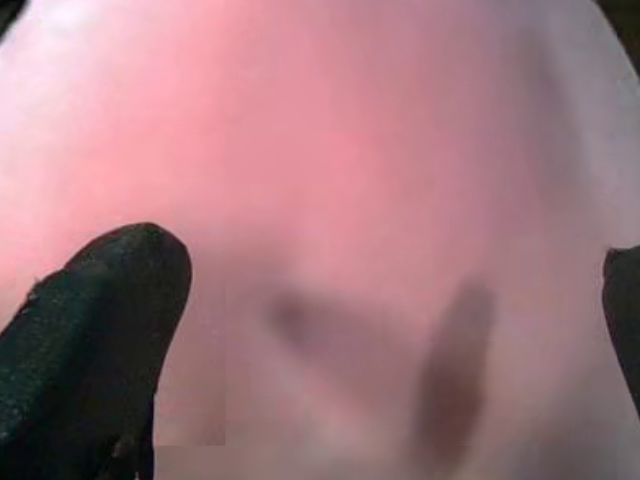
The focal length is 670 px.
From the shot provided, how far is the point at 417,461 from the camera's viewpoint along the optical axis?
0.592 ft

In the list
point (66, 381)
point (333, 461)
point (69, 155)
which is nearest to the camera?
point (66, 381)

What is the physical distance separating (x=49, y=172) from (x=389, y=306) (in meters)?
0.083

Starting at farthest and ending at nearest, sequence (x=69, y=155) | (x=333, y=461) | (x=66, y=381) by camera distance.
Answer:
(x=333, y=461)
(x=69, y=155)
(x=66, y=381)

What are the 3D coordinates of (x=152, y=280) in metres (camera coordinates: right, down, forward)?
(-0.022, 0.005, 0.090)

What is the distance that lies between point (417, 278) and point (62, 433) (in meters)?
0.111

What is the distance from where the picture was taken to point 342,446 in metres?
0.167

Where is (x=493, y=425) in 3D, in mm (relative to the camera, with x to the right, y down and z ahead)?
(48, 51, 186)

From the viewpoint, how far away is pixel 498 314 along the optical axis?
17.8cm

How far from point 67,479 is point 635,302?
0.075 meters

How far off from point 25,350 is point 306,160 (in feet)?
0.309

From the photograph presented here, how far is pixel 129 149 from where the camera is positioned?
0.144 meters

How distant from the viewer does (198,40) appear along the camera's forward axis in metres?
0.150

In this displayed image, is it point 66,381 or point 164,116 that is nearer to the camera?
point 66,381

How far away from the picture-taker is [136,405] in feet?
0.277

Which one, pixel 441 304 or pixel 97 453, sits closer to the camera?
pixel 97 453

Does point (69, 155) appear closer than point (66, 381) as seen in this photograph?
No

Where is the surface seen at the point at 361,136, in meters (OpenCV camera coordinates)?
(0.010, -0.025, 0.158)

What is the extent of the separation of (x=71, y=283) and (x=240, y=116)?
0.260 ft

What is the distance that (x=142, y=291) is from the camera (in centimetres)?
8.6

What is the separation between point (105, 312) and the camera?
7.5 cm

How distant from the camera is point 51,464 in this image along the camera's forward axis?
2.52 inches

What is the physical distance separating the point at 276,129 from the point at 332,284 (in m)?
0.038
